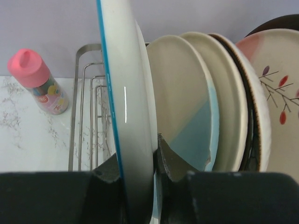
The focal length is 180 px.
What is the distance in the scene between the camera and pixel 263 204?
31mm

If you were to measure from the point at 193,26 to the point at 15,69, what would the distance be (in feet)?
0.81

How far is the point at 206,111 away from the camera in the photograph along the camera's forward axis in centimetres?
14.6

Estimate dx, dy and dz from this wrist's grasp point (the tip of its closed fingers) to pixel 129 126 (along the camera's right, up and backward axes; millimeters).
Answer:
(-5, 15, 77)

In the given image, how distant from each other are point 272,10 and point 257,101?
19.4 cm

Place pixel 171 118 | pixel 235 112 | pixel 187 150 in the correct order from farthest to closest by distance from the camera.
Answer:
1. pixel 171 118
2. pixel 187 150
3. pixel 235 112

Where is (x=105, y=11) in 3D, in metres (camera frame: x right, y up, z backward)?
(-0.016, 0.037, -0.067)

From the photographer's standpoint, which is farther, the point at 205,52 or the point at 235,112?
the point at 205,52

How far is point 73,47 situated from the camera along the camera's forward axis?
0.30 m

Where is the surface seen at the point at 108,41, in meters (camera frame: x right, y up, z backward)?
(-0.015, 0.026, -0.067)

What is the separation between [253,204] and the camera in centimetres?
3.1

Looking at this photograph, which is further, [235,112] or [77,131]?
[77,131]

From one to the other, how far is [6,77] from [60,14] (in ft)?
0.68

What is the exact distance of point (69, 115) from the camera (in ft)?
1.11

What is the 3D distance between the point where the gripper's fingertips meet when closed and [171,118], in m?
0.05

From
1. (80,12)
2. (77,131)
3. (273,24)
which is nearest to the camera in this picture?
(273,24)

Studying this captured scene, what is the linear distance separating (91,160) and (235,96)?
0.817 feet

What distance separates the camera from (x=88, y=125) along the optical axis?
33.3 cm

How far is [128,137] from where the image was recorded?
0.07m

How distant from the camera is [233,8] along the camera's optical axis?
24.5cm

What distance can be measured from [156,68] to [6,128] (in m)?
0.28

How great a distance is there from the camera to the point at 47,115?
332 millimetres

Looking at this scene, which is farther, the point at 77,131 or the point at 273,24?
the point at 77,131

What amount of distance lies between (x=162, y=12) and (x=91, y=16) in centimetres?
9.9

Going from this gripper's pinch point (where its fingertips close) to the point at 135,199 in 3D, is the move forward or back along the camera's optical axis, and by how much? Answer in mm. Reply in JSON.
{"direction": "back", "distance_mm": 72}

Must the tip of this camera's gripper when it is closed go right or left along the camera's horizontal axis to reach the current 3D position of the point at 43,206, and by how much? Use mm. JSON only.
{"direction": "left", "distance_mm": 16}

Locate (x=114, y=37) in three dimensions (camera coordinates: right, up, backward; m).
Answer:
(-0.013, 0.028, -0.068)
